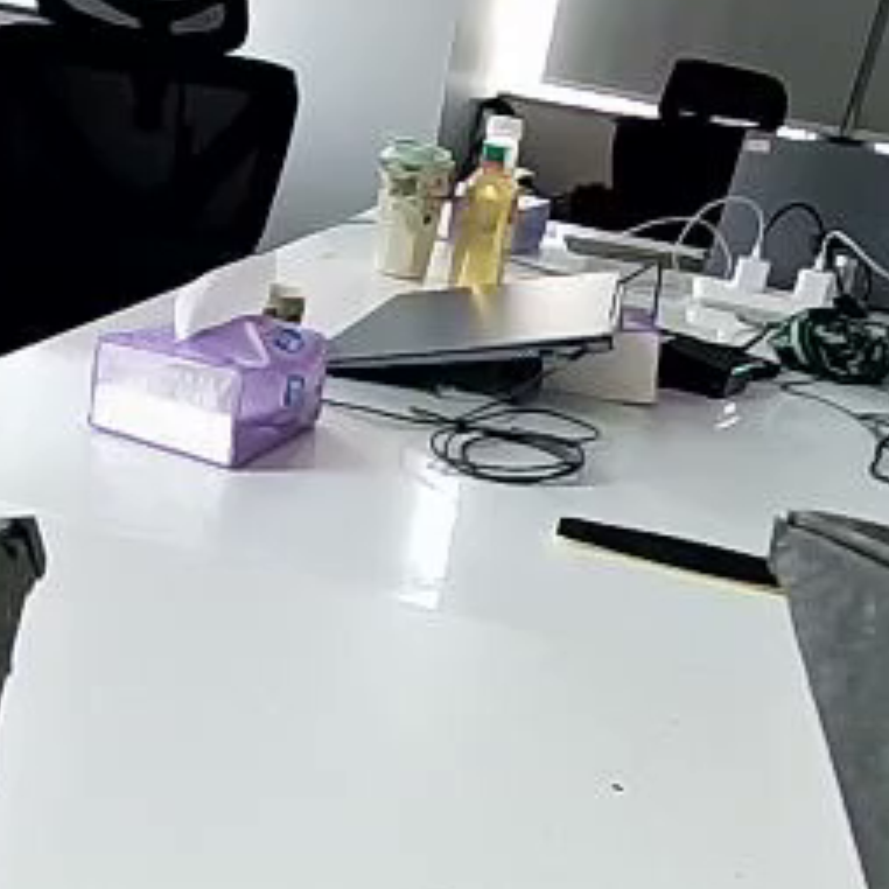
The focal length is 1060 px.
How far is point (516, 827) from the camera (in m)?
0.34
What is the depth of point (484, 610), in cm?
48.3
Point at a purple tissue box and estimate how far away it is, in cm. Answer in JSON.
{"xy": [215, 397], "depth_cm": 57.8}
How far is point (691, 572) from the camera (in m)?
0.56
